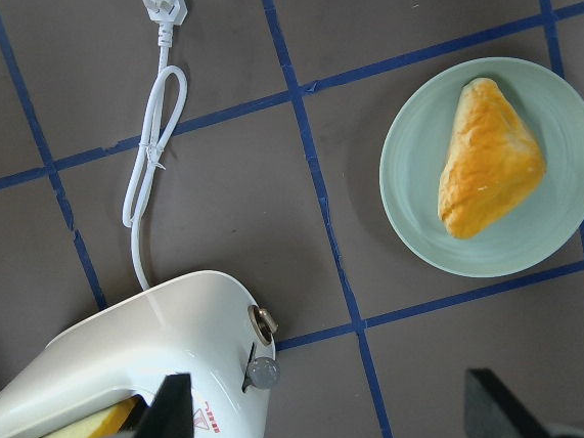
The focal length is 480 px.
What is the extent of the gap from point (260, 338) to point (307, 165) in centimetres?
16.6

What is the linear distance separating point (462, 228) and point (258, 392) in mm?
229

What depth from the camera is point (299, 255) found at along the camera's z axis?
1.551ft

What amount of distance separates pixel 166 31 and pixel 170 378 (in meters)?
0.358

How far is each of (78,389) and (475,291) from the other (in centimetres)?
36.6

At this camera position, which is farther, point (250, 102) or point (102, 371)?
point (250, 102)

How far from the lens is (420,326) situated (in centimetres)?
48.7

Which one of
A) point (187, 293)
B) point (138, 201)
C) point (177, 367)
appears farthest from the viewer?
point (138, 201)

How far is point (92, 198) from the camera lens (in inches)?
18.22

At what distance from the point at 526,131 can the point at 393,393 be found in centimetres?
29.1

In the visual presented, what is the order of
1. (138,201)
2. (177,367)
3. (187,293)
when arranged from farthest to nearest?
(138,201) > (187,293) > (177,367)

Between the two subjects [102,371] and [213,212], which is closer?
[102,371]

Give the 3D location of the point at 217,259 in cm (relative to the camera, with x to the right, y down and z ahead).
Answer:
(-7.4, 4.0, 47.5)

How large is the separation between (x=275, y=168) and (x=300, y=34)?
0.124m

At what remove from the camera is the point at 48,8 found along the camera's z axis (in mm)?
426

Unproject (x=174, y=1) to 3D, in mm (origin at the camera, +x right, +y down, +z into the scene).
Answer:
(-102, -189, 410)

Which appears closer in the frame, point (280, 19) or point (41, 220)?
point (280, 19)

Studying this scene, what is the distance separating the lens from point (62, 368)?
35.4 centimetres

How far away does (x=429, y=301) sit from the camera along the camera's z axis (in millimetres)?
481

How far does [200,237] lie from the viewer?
470mm

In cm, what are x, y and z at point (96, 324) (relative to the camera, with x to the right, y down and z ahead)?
(-17.9, 9.7, 43.8)

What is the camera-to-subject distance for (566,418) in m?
0.506

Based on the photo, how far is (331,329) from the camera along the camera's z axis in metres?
0.488
